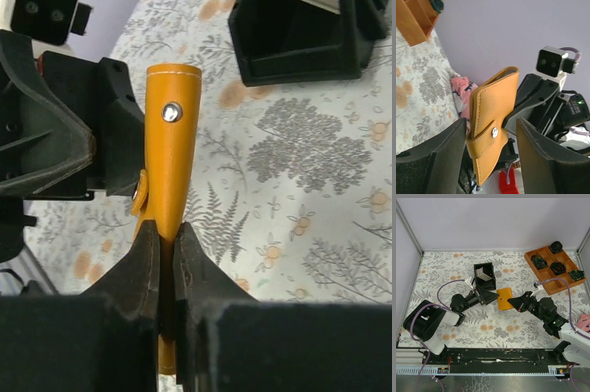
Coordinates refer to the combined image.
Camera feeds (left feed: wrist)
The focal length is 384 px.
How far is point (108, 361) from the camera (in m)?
0.04
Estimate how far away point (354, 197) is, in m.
0.30
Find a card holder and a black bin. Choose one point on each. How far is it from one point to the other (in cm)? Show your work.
Card holder: at (172, 144), depth ≈ 12.3 cm
Black bin: at (302, 33), depth ≈ 40.0 cm
Gap across the image ≈ 20.0 cm
Depth gap = 40.0 - 12.3 = 27.7 cm
Total distance = √(gap across the image² + depth gap²) = √(20.0² + 27.7²) = 34.2 cm
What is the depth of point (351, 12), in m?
0.28
